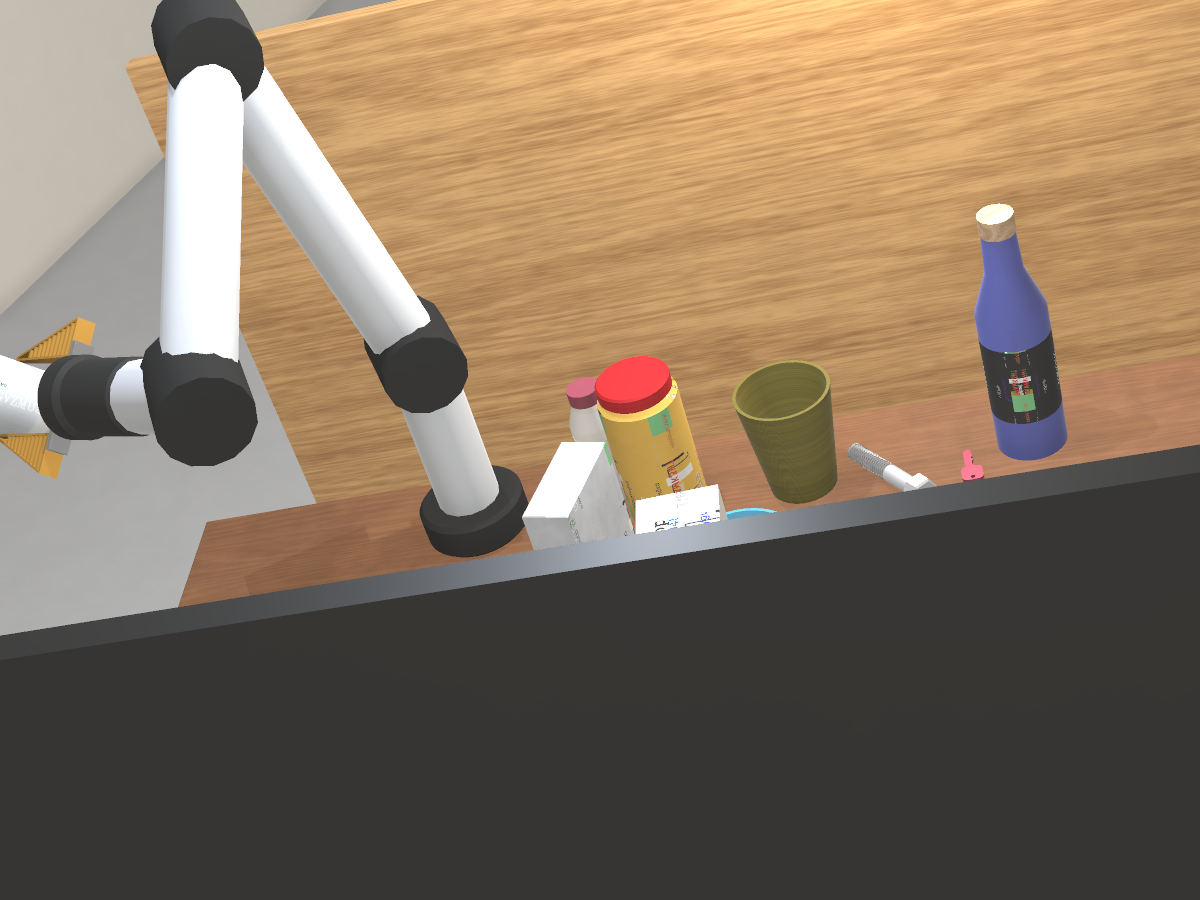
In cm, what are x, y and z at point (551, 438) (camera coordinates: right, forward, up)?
(-5.4, 225.6, 1.3)

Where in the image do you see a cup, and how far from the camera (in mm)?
(794, 439), 1724 mm

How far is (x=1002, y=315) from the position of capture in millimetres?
1662

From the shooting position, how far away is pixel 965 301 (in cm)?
211.2

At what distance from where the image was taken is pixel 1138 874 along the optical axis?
3.597ft

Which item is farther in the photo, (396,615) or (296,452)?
(296,452)

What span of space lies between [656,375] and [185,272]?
43.1 centimetres

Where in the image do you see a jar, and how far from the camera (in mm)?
(647,429), 1726 mm

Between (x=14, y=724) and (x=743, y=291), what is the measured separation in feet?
3.867

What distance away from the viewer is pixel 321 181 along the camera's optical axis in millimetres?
1627

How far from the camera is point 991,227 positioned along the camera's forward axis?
1.624 m

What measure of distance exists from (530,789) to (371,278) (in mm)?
691

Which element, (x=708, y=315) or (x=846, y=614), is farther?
(x=708, y=315)

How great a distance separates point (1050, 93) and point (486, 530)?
0.691m

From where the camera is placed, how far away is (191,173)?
1.506 metres

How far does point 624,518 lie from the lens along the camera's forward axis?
1.646m

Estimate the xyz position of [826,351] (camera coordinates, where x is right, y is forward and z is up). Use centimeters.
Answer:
(24.0, 216.1, 10.4)

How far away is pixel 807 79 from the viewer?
6.458 feet

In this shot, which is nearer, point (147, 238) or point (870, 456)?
point (870, 456)
